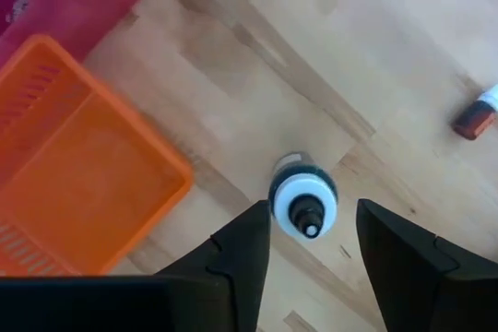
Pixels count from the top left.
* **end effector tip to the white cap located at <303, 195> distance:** 16mm.
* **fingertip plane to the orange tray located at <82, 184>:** 104mm.
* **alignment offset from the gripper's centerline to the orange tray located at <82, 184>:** 165mm left and 35mm down.
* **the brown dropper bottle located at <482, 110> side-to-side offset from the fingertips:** 121mm right.
